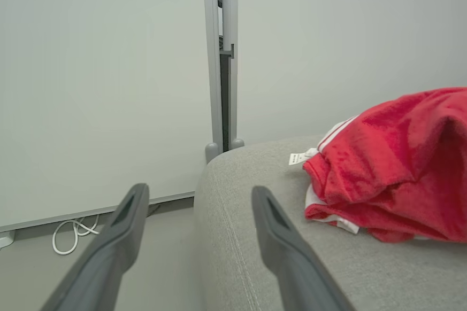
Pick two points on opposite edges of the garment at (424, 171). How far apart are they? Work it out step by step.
True size ≈ 13.4 cm
Opposite edges: (424, 92), (424, 237)
Apparent size = 237 − 92 = 145 px
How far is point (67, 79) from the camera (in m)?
0.598
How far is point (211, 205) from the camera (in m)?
0.398
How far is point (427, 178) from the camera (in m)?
0.215
